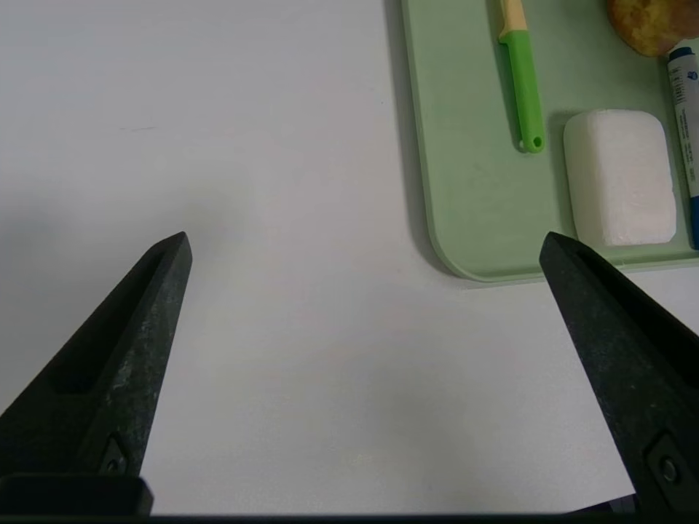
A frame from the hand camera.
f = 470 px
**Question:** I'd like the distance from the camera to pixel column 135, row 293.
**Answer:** I'd say 9.5 cm.

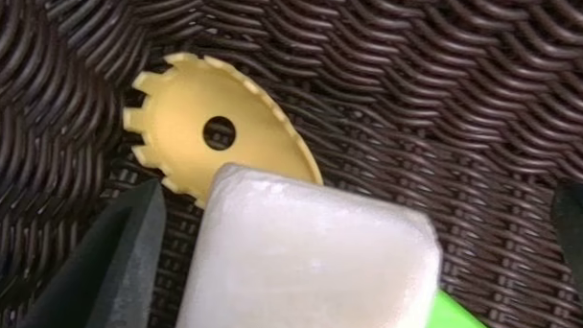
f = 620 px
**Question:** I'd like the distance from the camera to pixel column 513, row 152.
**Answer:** I'd say 20.4 cm.

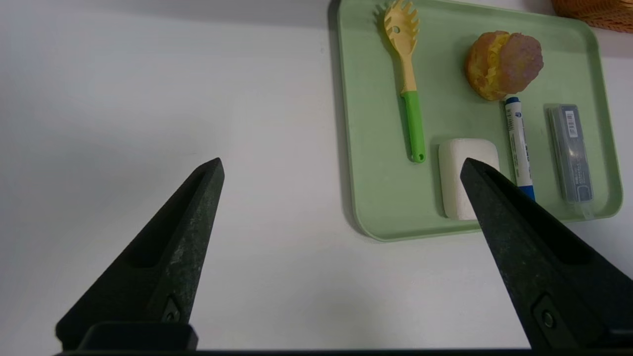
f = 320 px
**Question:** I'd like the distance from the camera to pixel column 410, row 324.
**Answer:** I'd say 32.3 cm.

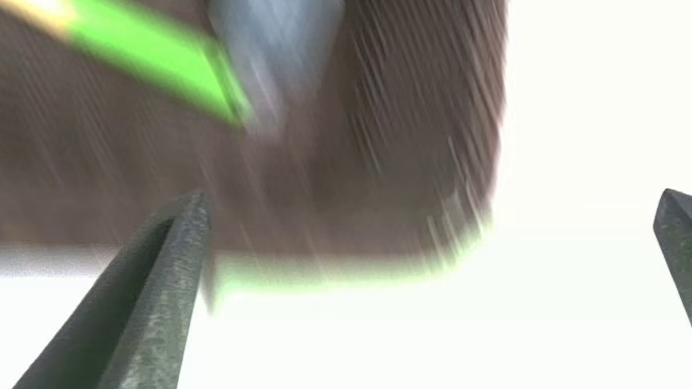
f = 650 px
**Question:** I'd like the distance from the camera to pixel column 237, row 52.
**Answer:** I'd say 29.8 cm.

